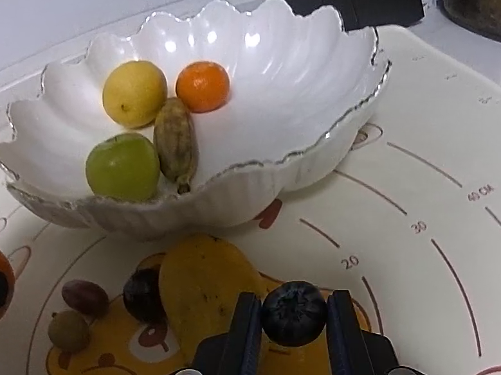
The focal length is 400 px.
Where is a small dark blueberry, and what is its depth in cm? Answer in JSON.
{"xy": [294, 313], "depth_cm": 11.6}
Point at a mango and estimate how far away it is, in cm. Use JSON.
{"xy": [204, 284], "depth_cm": 16.9}
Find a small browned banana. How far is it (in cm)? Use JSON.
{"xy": [176, 142], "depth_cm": 25.3}
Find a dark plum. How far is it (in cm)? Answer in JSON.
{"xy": [144, 296], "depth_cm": 18.3}
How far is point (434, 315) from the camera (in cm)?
18.7
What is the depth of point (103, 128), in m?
0.317
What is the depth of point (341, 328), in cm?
9.8
